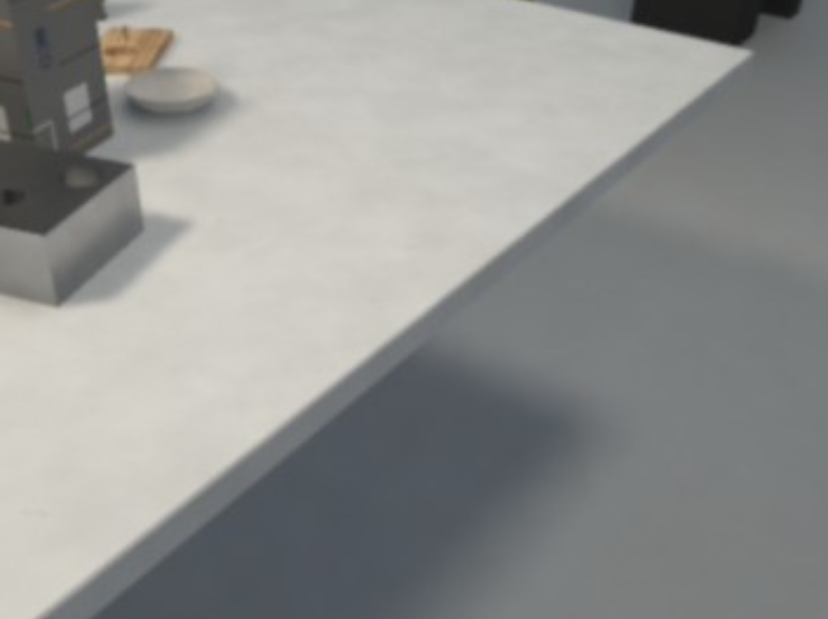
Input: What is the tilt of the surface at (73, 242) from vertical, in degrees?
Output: 0°.
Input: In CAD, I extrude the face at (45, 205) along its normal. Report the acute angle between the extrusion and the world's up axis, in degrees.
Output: 0°.
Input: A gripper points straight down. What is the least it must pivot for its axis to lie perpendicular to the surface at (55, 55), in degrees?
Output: 90°.
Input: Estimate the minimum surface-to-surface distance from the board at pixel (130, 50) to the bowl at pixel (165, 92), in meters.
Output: 0.041 metres.
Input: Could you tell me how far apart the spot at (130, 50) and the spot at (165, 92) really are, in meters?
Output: 0.131 metres.
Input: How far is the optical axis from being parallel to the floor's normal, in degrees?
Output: 56°.
